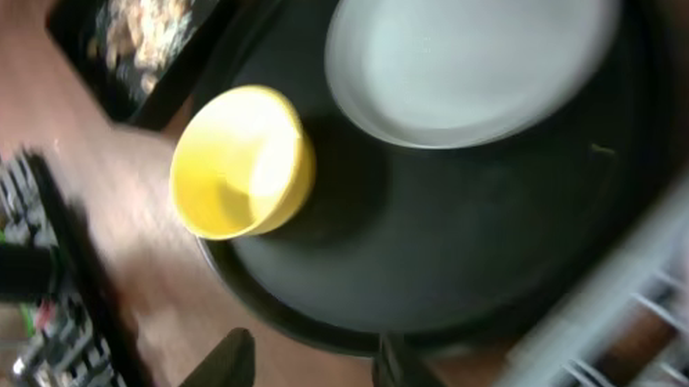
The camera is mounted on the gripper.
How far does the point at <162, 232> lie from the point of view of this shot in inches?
16.5
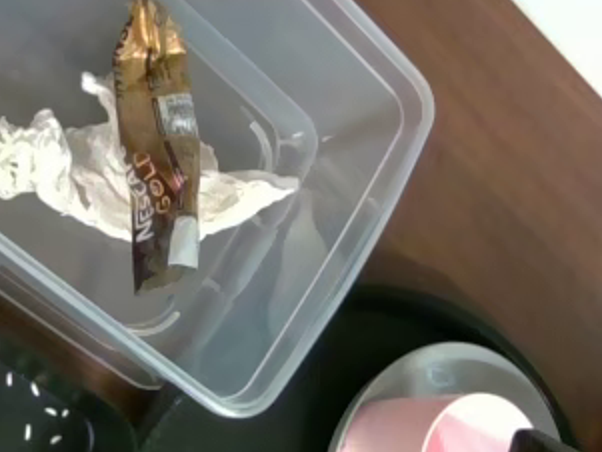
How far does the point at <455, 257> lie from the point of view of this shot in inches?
18.3
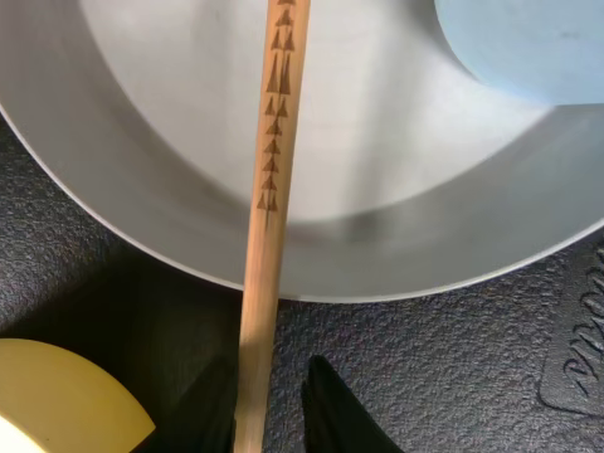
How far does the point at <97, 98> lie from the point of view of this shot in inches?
4.2
